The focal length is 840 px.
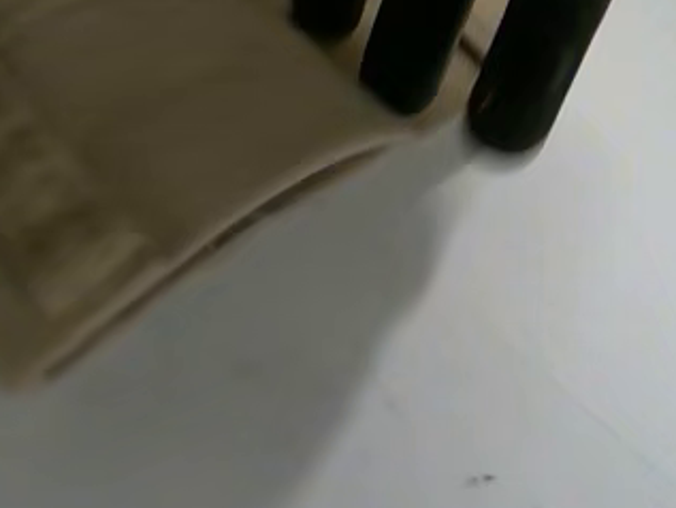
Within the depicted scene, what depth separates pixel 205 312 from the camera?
138 mm

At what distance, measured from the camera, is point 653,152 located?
267mm

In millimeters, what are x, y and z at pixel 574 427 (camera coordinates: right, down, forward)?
(44, 33, 169)

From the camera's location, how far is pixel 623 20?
0.333 meters

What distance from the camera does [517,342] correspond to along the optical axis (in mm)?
176

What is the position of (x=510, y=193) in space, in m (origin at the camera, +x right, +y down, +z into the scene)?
(0.041, -0.015, 0.210)

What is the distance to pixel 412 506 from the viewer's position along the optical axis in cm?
13.6

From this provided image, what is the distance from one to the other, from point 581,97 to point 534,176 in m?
0.059

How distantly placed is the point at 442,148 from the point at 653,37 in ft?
0.561

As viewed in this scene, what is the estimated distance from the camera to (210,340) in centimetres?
13.5

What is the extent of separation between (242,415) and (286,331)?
2.0 cm

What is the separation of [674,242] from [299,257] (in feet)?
0.412

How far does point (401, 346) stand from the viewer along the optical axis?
15.8 cm

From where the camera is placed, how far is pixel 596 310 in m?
0.198

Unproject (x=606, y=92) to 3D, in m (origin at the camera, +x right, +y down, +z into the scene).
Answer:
(0.085, -0.052, 0.278)

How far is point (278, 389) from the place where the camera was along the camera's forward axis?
5.36 inches

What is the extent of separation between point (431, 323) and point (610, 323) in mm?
53
